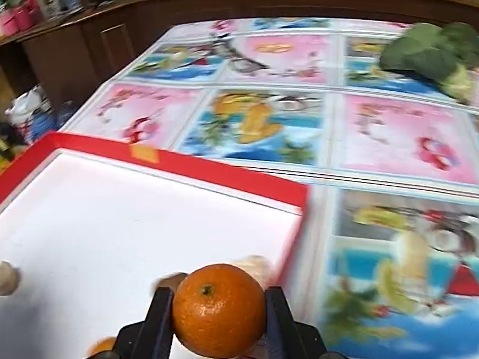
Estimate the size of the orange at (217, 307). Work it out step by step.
Actual size ≈ 3.0 cm
Edges: (216, 264), (220, 358)
Size in pixels = sqrt((220 - 216)^2 + (358 - 264)^2) = 94 px
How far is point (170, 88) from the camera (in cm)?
38.4
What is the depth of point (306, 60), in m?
0.387
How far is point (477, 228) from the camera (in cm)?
18.5
